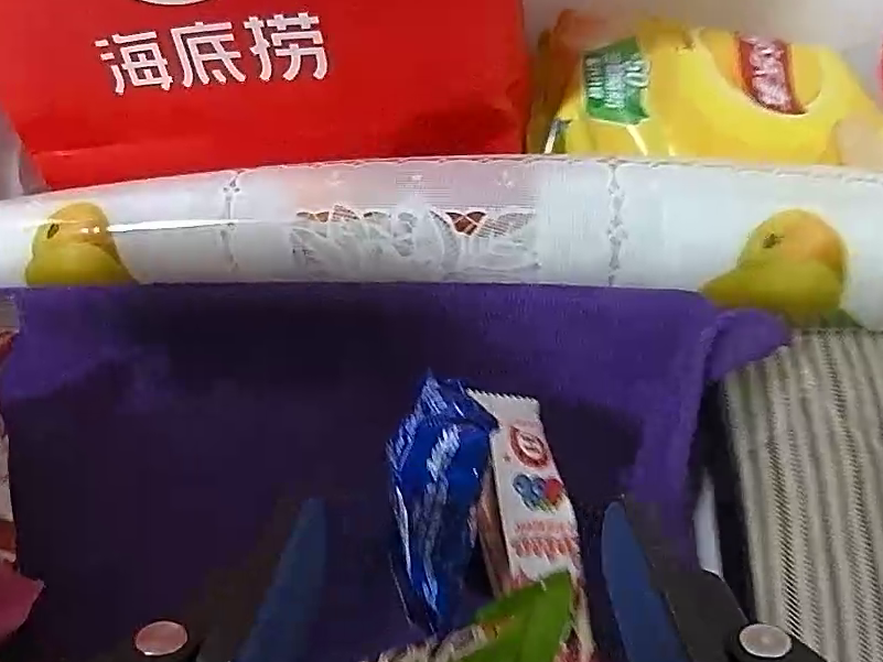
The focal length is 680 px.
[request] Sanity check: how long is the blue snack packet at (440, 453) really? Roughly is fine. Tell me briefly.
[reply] 6 centimeters or so.
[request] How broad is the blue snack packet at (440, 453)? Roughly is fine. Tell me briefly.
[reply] About 2 centimeters across.
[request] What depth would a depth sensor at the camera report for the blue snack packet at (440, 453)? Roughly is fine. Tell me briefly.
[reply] Approximately 16 centimeters.
